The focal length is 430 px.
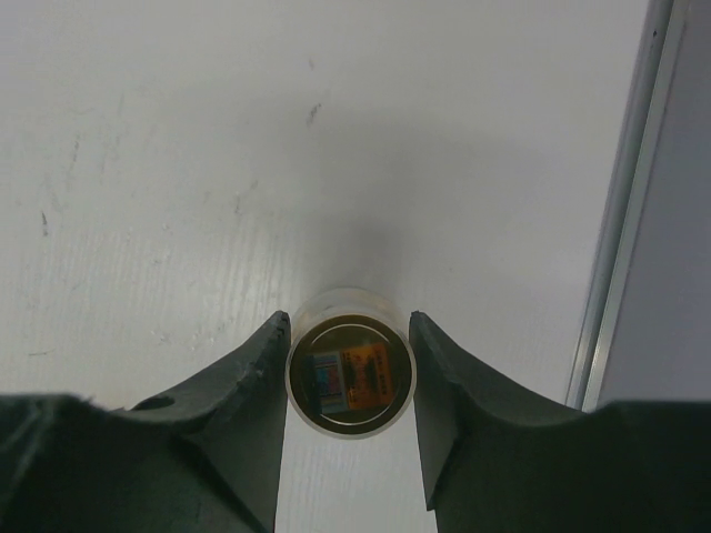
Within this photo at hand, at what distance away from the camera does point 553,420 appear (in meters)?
0.06

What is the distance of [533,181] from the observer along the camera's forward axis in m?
0.23

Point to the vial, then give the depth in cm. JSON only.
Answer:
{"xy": [350, 379], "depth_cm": 12.8}

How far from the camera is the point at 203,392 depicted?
80 millimetres

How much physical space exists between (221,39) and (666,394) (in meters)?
0.30

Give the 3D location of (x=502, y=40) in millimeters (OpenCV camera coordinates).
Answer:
(77, -121, 226)

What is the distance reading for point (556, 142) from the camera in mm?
230

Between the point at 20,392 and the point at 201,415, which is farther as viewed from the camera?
the point at 20,392

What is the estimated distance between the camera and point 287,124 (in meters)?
0.23

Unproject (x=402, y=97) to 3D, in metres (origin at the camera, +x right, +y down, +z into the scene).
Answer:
(0.024, -0.091, 0.226)

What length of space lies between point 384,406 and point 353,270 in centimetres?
11.0

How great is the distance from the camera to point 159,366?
229 mm

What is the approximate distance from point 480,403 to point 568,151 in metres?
0.20

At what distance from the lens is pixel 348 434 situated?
0.13 meters

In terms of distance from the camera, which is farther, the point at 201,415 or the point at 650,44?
the point at 650,44

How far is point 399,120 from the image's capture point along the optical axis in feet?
0.74

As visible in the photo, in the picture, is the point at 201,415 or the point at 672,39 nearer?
the point at 201,415

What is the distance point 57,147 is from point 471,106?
21.7 centimetres
